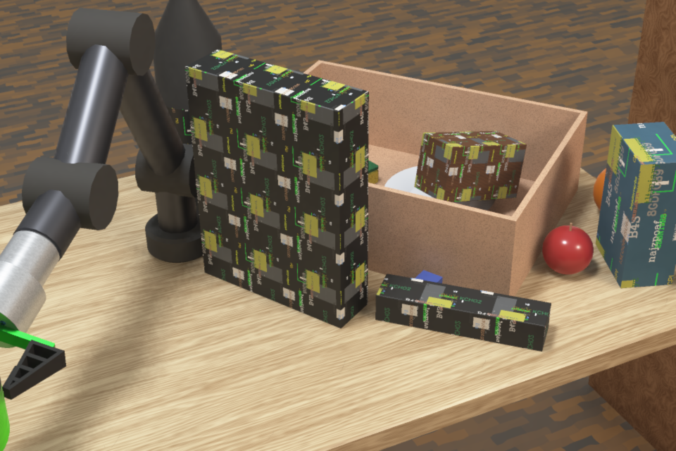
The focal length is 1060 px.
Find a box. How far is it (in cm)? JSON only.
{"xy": [463, 311], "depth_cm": 118.0}
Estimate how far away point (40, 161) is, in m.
1.01
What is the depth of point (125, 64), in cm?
106.9
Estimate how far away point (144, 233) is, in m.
1.39
